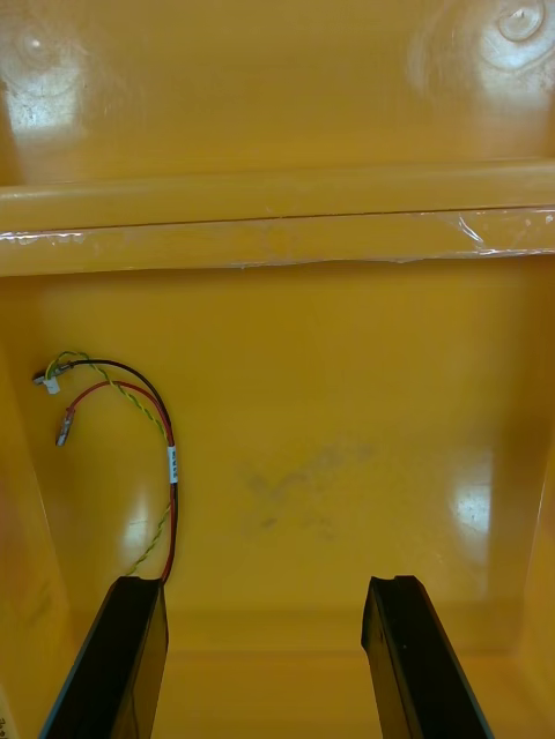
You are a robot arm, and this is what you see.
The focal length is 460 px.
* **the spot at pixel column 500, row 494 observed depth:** 26.7 centimetres
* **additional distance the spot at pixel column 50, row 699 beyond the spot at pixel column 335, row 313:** 4.5 centimetres
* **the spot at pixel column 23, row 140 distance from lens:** 20.9 centimetres
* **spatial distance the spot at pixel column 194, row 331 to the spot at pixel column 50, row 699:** 24.6 centimetres
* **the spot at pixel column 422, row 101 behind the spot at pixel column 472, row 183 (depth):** 4.7 centimetres
